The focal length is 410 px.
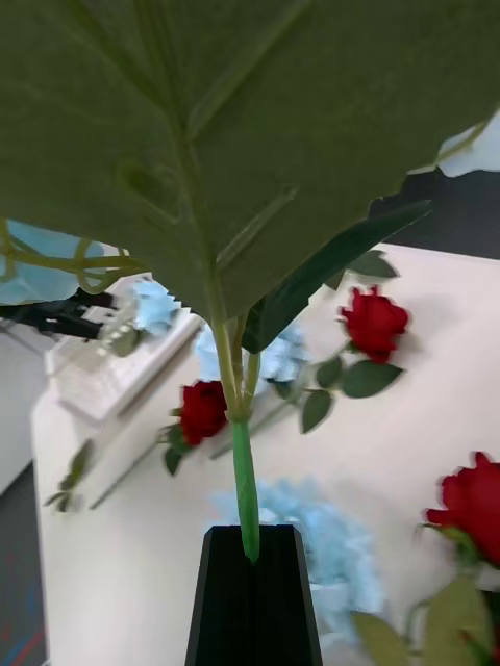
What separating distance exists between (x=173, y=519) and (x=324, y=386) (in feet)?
0.862

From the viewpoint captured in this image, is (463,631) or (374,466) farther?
(374,466)

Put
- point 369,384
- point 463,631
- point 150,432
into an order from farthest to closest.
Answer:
point 150,432 > point 369,384 > point 463,631

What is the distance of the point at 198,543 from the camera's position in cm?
48.5

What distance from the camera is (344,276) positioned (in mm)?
631

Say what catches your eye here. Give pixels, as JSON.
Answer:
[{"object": "big leaf", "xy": [208, 126]}]

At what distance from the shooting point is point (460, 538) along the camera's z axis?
27.8 centimetres

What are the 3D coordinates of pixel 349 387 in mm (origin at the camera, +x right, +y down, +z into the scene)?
(125, 63, 488)

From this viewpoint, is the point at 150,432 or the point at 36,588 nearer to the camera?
the point at 150,432

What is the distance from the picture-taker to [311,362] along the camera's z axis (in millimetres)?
558

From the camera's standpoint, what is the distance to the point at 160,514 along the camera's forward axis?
0.554 metres

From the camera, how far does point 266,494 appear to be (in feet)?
1.209

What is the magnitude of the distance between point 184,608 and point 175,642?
3.1 cm

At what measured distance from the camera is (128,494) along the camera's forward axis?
62.2 cm

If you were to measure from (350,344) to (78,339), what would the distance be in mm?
659

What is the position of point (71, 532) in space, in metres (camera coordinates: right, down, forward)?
(-0.279, 0.319, 0.653)

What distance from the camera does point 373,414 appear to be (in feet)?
1.472

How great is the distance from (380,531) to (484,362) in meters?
0.194
